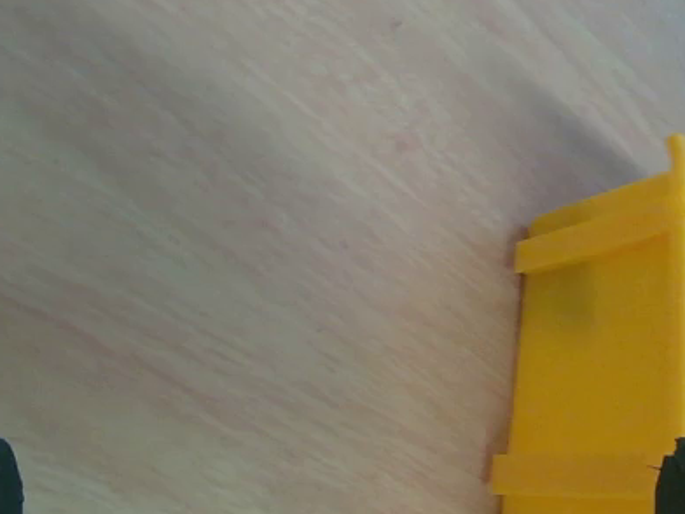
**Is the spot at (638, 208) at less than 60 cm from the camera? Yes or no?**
Yes

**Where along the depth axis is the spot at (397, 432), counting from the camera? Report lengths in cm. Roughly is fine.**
23

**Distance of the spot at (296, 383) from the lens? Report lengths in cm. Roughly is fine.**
21

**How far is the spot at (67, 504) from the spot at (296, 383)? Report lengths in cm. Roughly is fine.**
7

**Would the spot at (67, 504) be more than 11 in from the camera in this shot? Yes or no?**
No

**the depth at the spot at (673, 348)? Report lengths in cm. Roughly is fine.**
21

